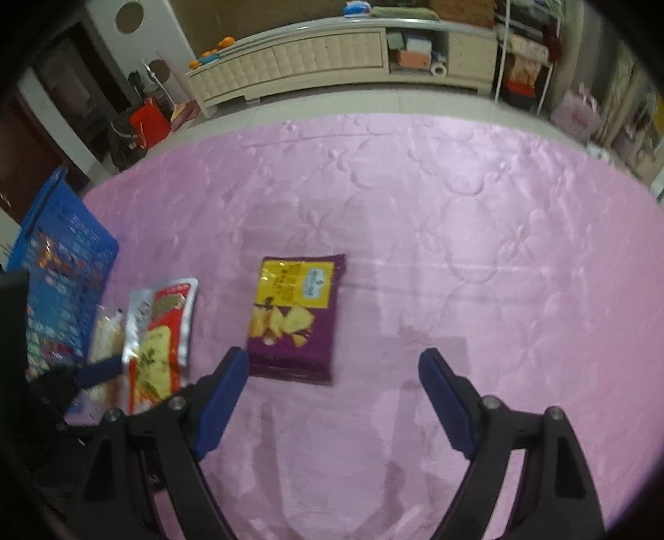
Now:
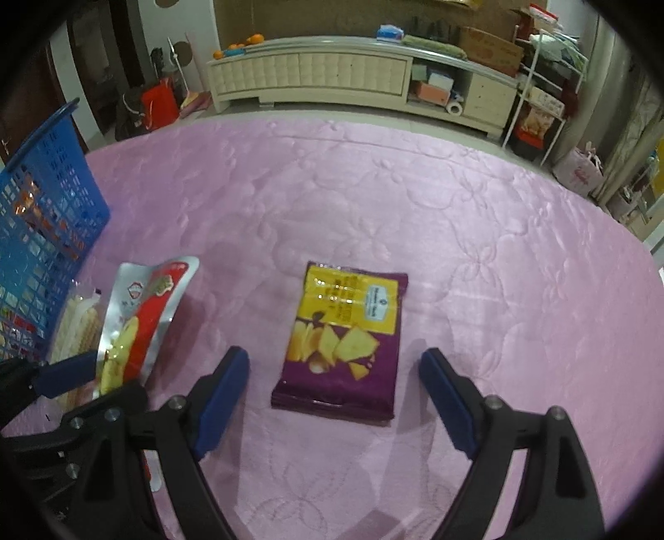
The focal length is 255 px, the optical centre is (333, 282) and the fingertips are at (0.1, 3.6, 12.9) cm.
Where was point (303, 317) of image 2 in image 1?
[257, 303]
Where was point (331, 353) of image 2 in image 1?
[278, 328]
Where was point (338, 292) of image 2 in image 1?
[284, 279]
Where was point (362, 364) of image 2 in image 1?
[301, 334]
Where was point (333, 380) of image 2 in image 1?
[280, 349]
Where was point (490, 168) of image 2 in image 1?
[445, 132]
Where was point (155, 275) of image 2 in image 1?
[159, 294]
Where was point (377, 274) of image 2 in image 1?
[317, 259]
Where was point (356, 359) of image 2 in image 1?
[297, 331]
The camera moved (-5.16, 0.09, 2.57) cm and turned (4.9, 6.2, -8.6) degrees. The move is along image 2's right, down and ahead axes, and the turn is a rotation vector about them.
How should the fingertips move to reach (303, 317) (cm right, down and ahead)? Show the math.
Match in image 1: (257, 303)
Lens distortion: small
Corrected for the turn = (257, 303) rotated by (-4.9, -6.2, 8.6) degrees = (221, 312)
Disparity in x = 221 − 303 = -82 px
Pixels from centre = 221 − 333 = -112 px
Depth = (focal length × move right − pixels from centre × move ahead) / disparity = (255 × (-5.16) − (-112) × 2.57) / (-82) = (-1315.8 − (-287.84)) / (-82) = -1027.96 / (-82) = 12.5 cm
Right of the camera = (x − centre x) × depth / focal length = (303 − 333) × 12.5 / 255 = -1.5 cm
Down from the camera = (y − centre y) × depth / focal length = (317 − 282) × 12.5 / 255 = 1.7 cm
From the fingertips = (right, down, depth) − fingertips = (-1.5, 1.7, 12.5) − (0.1, 3.6, 12.9) = (-1.6, -1.9, -0.4) cm
Would the fingertips close on that exact spot? no
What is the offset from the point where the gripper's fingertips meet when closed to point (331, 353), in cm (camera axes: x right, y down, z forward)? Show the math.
Match in image 1: (278, 328)
Lens distortion: small
Corrected for the turn = (278, 328) rotated by (-4.9, -6.2, 8.6) degrees = (239, 341)
Disparity in x = 239 − 331 = -92 px
Pixels from centre = 239 − 333 = -94 px
Depth = (focal length × move right − pixels from centre × move ahead) / disparity = (255 × (-5.16) − (-94) × 2.57) / (-92) = (-1315.8 − (-241.58)) / (-92) = -1074.22 / (-92) = 11.7 cm
Right of the camera = (x − centre x) × depth / focal length = (331 − 333) × 11.7 / 255 = -0.1 cm
Down from the camera = (y − centre y) × depth / focal length = (353 − 282) × 11.7 / 255 = 3.3 cm
From the fingertips = (right, down, depth) − fingertips = (-0.1, 3.3, 11.7) − (0.1, 3.6, 12.9) = (-0.2, -0.3, -1.2) cm
Would the fingertips close on that exact spot? yes
